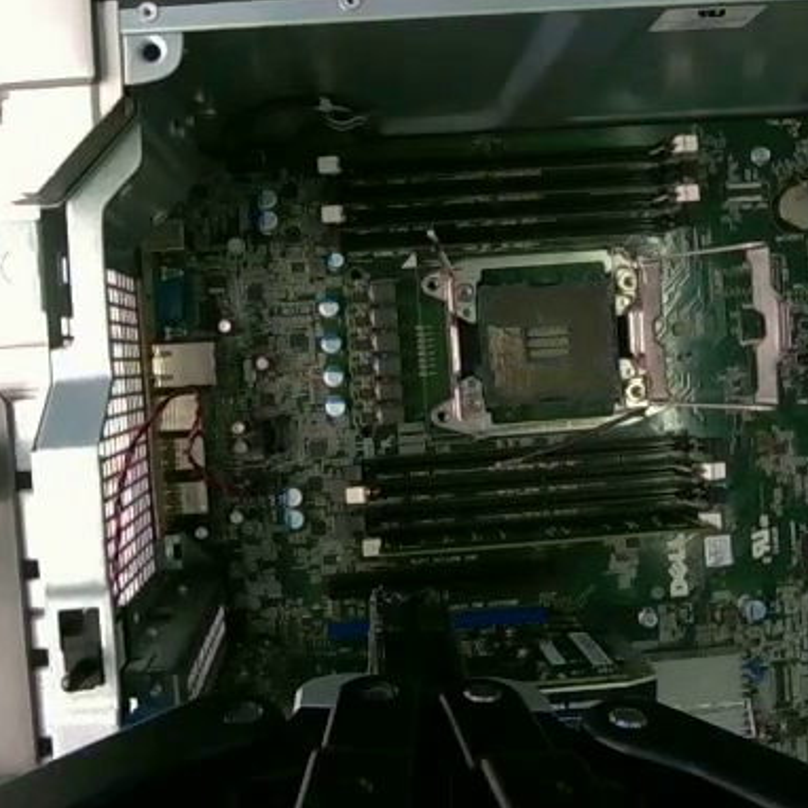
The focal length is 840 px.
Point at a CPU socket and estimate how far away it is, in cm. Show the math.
Position in the image: (542, 326)
Opposite edges: (449, 349), (632, 337)
Size in the image = √((632 − 449)² + (349 − 337)²) = 183 px
Physical size ≈ 7.9 cm
Distance = focal length × physical size / size in the image = 840 × 7.9 / 183 = 36.3 cm
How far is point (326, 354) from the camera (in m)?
0.353
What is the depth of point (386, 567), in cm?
35.3
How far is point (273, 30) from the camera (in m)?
0.210
